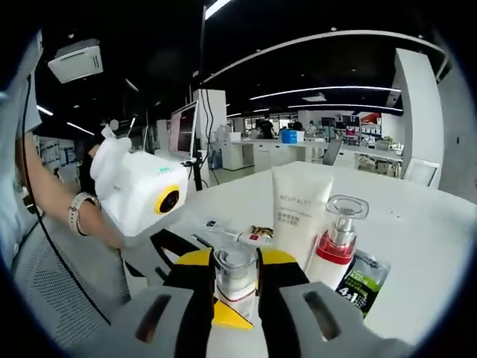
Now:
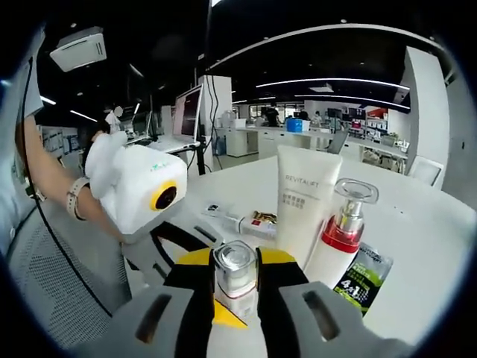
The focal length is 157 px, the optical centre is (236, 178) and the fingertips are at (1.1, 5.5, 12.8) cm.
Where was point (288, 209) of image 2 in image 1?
[283, 227]
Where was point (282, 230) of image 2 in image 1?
[278, 246]
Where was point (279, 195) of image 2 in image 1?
[275, 212]
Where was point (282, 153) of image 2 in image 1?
[277, 173]
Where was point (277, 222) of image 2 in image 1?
[274, 238]
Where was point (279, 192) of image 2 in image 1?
[275, 209]
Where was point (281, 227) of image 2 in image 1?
[277, 242]
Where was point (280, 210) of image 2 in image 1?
[276, 227]
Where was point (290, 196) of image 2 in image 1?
[285, 214]
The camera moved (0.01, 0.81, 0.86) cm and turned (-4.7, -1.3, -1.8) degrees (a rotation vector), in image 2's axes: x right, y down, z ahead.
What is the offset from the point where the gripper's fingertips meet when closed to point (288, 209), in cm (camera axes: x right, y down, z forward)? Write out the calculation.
In image 1: (283, 227)
Lens distortion: small
With the camera's turn undone = (283, 227) rotated by (4.7, 1.3, 1.8) degrees = (284, 215)
Disparity in y = 215 - 209 = 6 px, too small to triangulate
Estimated depth ~ 13.9 cm
Right of the camera ~ 4.8 cm
Down from the camera ~ 2.9 cm
Offset = (right, down, depth) - fingertips = (4.8, 2.9, 13.9) - (1.1, 5.5, 12.8) = (3.7, -2.6, 1.1) cm
Between the fingers? no
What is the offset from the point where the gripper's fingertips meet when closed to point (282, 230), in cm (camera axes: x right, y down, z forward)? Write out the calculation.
In image 1: (278, 246)
Lens distortion: small
With the camera's turn undone = (278, 246) rotated by (4.7, 1.3, 1.8) degrees = (279, 233)
Disparity in x = 279 - 282 = -3 px, too small to triangulate
Estimated depth ~ 14.8 cm
Right of the camera ~ 4.6 cm
Down from the camera ~ 5.2 cm
Offset = (right, down, depth) - fingertips = (4.6, 5.2, 14.8) - (1.1, 5.5, 12.8) = (3.5, -0.3, 2.0) cm
Between the fingers? no
